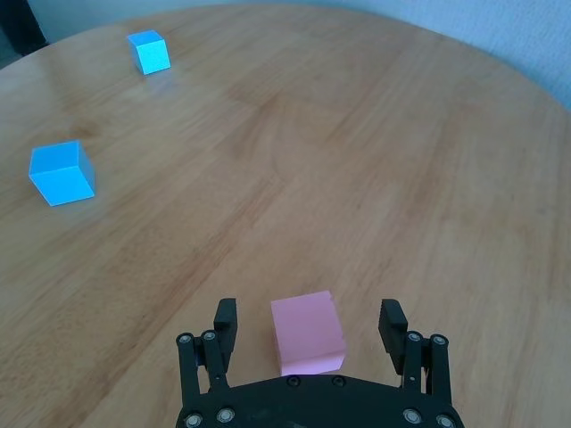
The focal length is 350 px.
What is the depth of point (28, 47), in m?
1.971
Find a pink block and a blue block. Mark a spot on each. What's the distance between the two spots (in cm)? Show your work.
Pink block: pixel (306, 321), depth ≈ 16.5 cm
Blue block: pixel (62, 173), depth ≈ 23.4 cm
Gap in the image plane ≈ 17.7 cm
Depth gap = 23.4 - 16.5 = 6.9 cm
Total distance = √(gap in the image plane² + depth gap²) = √(17.7² + 6.9²) = 19.0 cm
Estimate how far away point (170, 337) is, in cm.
19.0
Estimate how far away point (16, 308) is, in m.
0.199
